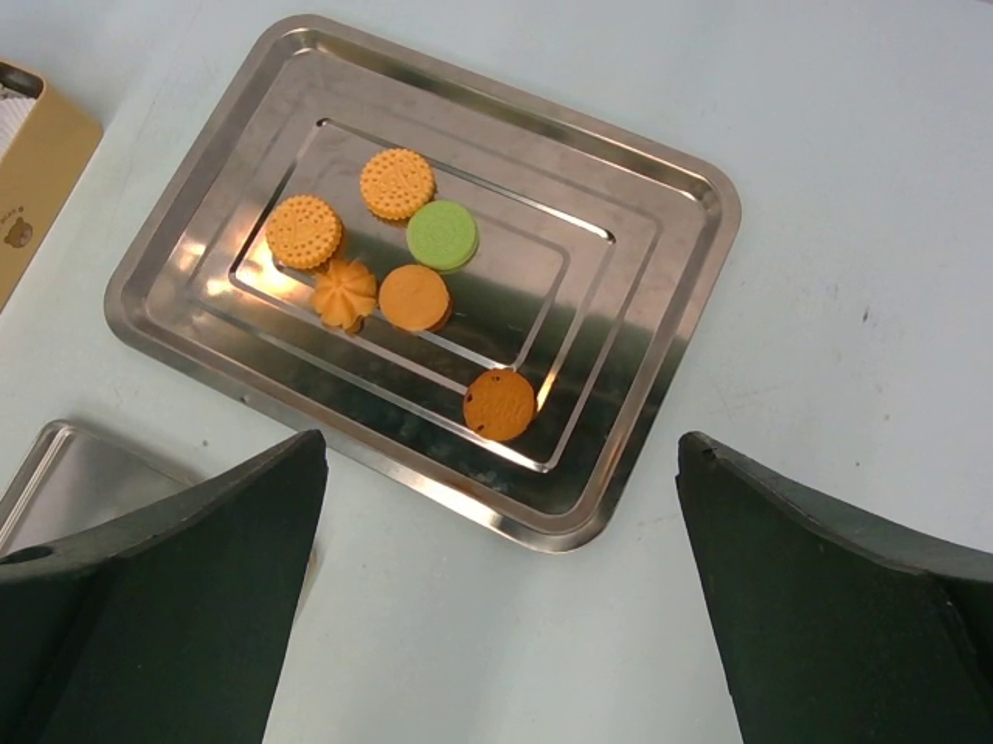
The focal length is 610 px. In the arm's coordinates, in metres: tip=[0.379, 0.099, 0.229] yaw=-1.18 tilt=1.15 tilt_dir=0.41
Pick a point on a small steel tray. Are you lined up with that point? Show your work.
Small steel tray: at (608, 228)
Where the gripper would land, going straight down: (525, 498)
Error right in the image ≈ 0.055 m
Error up in the image ≈ 0.165 m
Image right, in the arm's axes = (cos(yaw), sin(yaw)) = (cos(-1.18), sin(-1.18)) = (0.381, -0.925)
Image up, in the arm's axes = (-sin(yaw), cos(yaw)) = (0.925, 0.381)
Move = error right × image right + error up × image up = 0.055 × (0.381, -0.925) + 0.165 × (0.925, 0.381) = (0.174, 0.012) m
Target = tip + move = (0.379, 0.099) + (0.174, 0.012) = (0.553, 0.111) m
Distance to move = √(0.174² + 0.012²) = 0.174 m
Lined up (within 0.02 m)? 0.174 ≥ 0.02, so no
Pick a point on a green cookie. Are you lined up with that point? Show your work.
Green cookie: at (442, 233)
Where the gripper would land, going straight down: (525, 498)
Error right in the image ≈ -0.049 m
Error up in the image ≈ 0.162 m
Image right, in the arm's axes = (cos(yaw), sin(yaw)) = (cos(-1.18), sin(-1.18)) = (0.381, -0.925)
Image up, in the arm's axes = (-sin(yaw), cos(yaw)) = (0.925, 0.381)
Move = error right × image right + error up × image up = -0.049 × (0.381, -0.925) + 0.162 × (0.925, 0.381) = (0.131, 0.107) m
Target = tip + move = (0.379, 0.099) + (0.131, 0.107) = (0.510, 0.206) m
Distance to move = √(0.131² + 0.107²) = 0.169 m
Lined up (within 0.02 m)? 0.169 ≥ 0.02, so no
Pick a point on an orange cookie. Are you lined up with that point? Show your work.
Orange cookie: at (397, 179)
Where the gripper would land, going straight down: (525, 498)
Error right in the image ≈ -0.078 m
Error up in the image ≈ 0.199 m
Image right, in the arm's axes = (cos(yaw), sin(yaw)) = (cos(-1.18), sin(-1.18)) = (0.381, -0.925)
Image up, in the arm's axes = (-sin(yaw), cos(yaw)) = (0.925, 0.381)
Move = error right × image right + error up × image up = -0.078 × (0.381, -0.925) + 0.199 × (0.925, 0.381) = (0.154, 0.148) m
Target = tip + move = (0.379, 0.099) + (0.154, 0.148) = (0.533, 0.247) m
Distance to move = √(0.154² + 0.148²) = 0.214 m
Lined up (within 0.02 m)? 0.214 ≥ 0.02, so no
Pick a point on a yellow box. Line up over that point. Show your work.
Yellow box: at (50, 151)
Where the gripper would land, going straight down: (525, 498)
Error right in the image ≈ -0.305 m
Error up in the image ≈ 0.222 m
Image right, in the arm's axes = (cos(yaw), sin(yaw)) = (cos(-1.18), sin(-1.18)) = (0.381, -0.925)
Image up, in the arm's axes = (-sin(yaw), cos(yaw)) = (0.925, 0.381)
Move = error right × image right + error up × image up = -0.305 × (0.381, -0.925) + 0.222 × (0.925, 0.381) = (0.089, 0.367) m
Target = tip + move = (0.379, 0.099) + (0.089, 0.367) = (0.468, 0.466) m
Distance to move = √(0.089² + 0.367²) = 0.378 m
Lined up before the move (within 0.02 m)? 0.378 ≥ 0.02, so no
